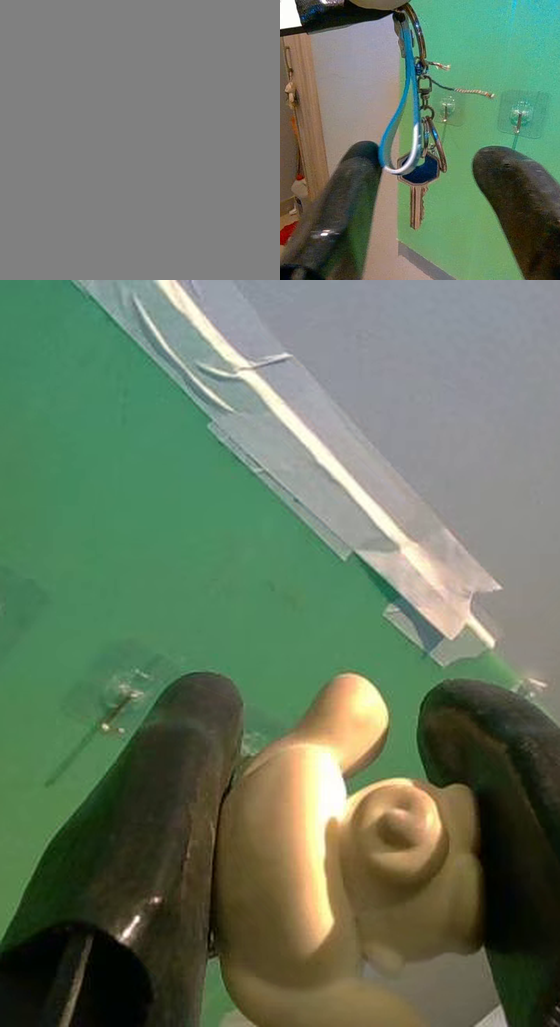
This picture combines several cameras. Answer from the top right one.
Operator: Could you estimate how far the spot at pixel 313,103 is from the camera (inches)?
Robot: 34.8 in
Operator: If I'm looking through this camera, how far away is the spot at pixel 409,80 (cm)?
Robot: 11.0 cm
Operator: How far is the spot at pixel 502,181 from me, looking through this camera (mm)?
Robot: 81 mm
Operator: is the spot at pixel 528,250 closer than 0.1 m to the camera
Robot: yes
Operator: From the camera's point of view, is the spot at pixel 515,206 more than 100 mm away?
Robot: no
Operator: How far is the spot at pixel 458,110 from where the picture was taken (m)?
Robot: 0.348 m
